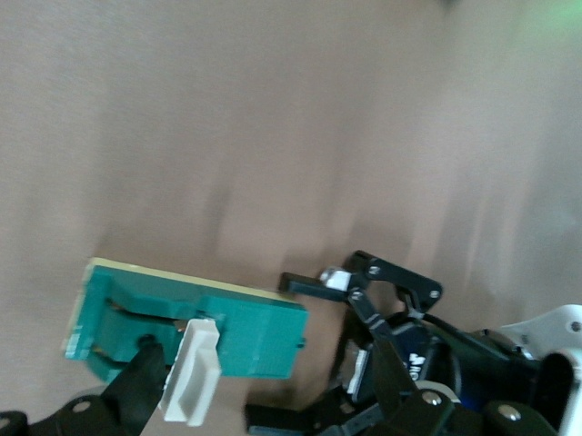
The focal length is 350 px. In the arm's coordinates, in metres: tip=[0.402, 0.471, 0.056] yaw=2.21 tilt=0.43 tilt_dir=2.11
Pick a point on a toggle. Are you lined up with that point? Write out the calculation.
Toggle: at (190, 372)
Where the gripper would land: (249, 322)
Error right in the image ≈ -0.039 m
Error up in the image ≈ 0.005 m, after correcting for the viewing angle (in raw pixels, the point is below the landing spot)
Image right, in the arm's axes = (cos(yaw), sin(yaw)) = (cos(2.21), sin(2.21)) = (-0.597, 0.803)
Image up, in the arm's axes = (-sin(yaw), cos(yaw)) = (-0.803, -0.597)
Move = error right · image right + error up · image up = -0.039 · (-0.597, 0.803) + 0.005 · (-0.803, -0.597) = (0.019, -0.034) m
New position = tip + move = (0.402, 0.471) + (0.019, -0.034) = (0.421, 0.437) m
Distance to move = √(0.019² + (-0.034)²) = 0.039 m
Lined up (within 0.02 m)? 0.039 ≥ 0.02, so no
